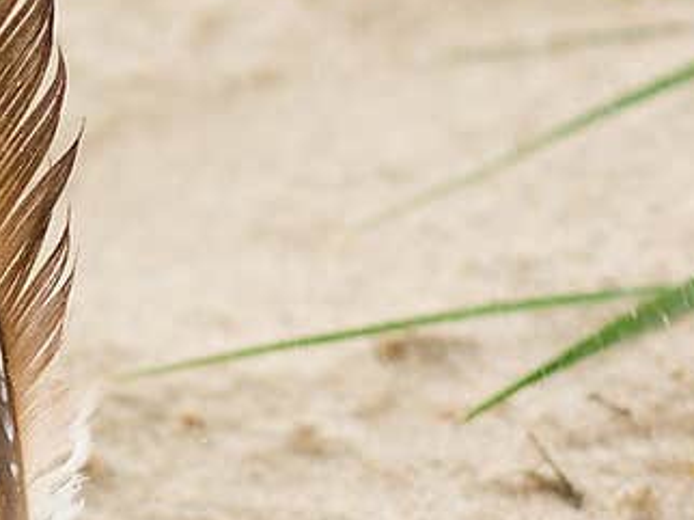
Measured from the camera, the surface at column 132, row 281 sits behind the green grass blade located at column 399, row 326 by 6.7 centimetres.
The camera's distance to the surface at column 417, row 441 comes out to 42.3 centimetres.
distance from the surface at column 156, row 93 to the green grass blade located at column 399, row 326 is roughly 9.7 centimetres
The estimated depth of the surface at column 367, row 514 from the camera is 41.4 centimetres.
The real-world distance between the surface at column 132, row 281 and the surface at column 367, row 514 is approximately 4.9 centimetres.
